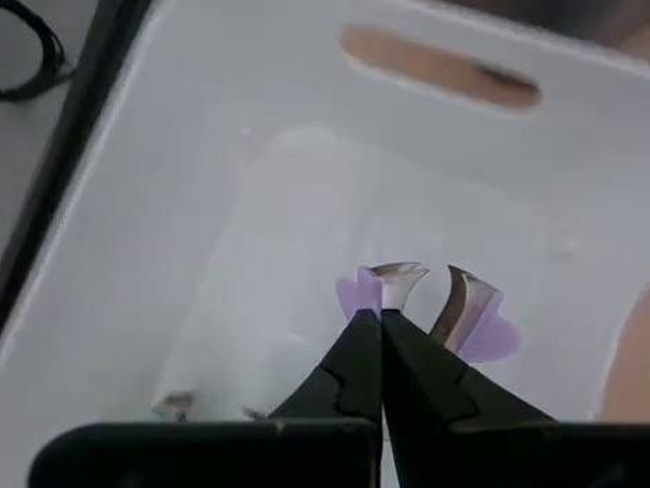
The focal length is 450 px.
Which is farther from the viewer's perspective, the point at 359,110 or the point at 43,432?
the point at 359,110

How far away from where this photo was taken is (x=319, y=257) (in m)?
0.172

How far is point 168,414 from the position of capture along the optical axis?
164mm

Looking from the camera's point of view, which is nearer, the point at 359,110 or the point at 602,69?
the point at 602,69

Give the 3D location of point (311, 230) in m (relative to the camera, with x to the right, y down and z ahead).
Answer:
(-0.005, -0.005, 0.174)

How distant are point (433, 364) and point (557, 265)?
11.1 cm

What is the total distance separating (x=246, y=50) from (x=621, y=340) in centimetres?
16.0

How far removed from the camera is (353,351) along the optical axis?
81mm

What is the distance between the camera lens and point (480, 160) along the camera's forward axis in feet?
0.490

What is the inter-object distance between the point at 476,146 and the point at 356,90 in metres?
0.042

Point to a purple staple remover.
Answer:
(447, 314)

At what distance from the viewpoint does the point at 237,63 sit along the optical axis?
12.7 centimetres

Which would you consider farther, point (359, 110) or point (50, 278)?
point (359, 110)

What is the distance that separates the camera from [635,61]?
0.171 meters

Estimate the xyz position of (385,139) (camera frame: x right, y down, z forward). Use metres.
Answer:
(0.022, -0.038, 0.163)

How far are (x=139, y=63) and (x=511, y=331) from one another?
14.4 centimetres

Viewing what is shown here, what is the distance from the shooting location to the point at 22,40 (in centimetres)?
116.6

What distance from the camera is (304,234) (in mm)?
174
